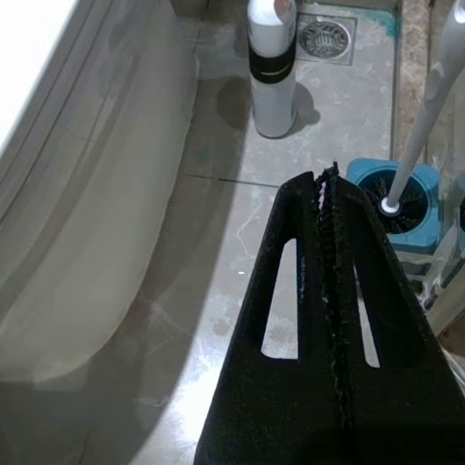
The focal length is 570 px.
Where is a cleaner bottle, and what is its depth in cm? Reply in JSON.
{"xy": [270, 1], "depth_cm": 61.3}
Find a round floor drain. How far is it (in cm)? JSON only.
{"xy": [325, 38], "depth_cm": 89.2}
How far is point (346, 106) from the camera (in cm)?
83.8
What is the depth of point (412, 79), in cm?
79.9
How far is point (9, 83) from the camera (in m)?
0.345
